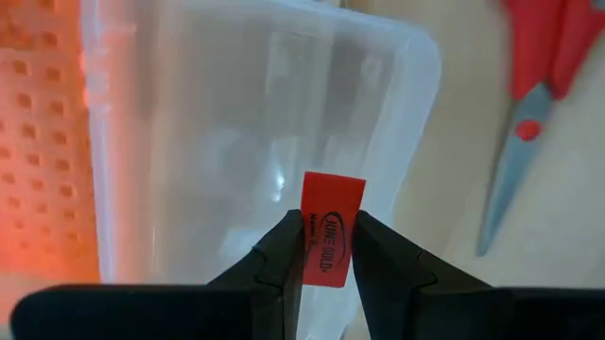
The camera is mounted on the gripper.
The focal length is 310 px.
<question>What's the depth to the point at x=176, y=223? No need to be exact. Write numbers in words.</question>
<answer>One hundred ninety-five millimetres.</answer>
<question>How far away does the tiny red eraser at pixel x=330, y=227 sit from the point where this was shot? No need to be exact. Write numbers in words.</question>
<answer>One hundred two millimetres.</answer>
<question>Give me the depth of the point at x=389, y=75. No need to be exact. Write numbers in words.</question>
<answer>One hundred fifty millimetres.</answer>
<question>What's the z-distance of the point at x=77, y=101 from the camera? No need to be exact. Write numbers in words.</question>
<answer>One hundred sixty-five millimetres.</answer>
